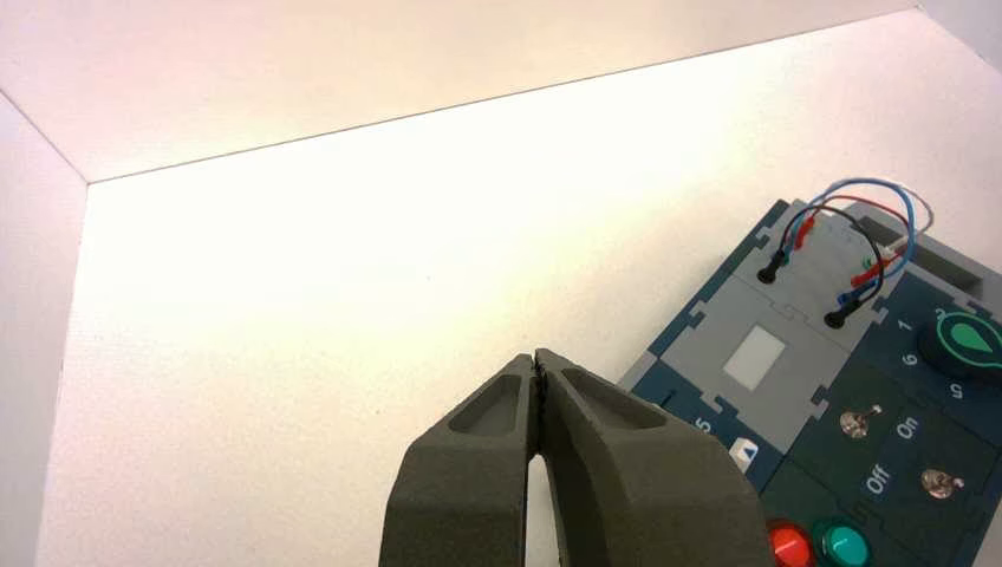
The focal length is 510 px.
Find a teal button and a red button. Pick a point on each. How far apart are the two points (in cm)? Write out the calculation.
Teal button: pixel (844, 542), depth ≈ 29.7 cm
Red button: pixel (791, 546), depth ≈ 29.7 cm
Offset across the image ≈ 3.1 cm
Depth offset = 29.7 − 29.7 = 0.0 cm
Straight-line distance = √(offset across the image² + depth offset²) = √(3.1² + 0.0²) = 3.1 cm
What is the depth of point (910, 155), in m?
0.587
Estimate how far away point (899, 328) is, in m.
0.377
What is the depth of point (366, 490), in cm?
40.3
